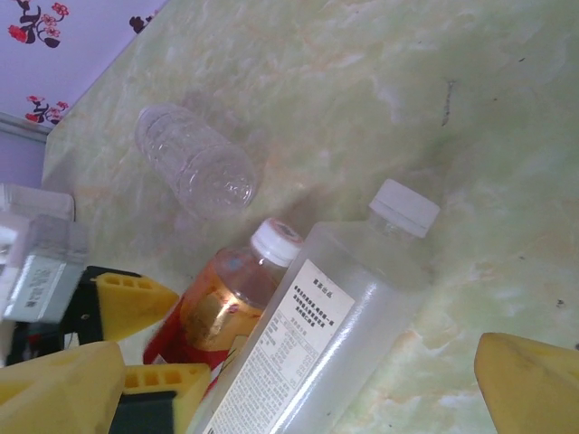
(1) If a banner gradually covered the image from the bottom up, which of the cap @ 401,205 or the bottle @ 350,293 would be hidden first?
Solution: the bottle
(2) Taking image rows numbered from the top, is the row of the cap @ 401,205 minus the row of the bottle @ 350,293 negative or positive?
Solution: negative
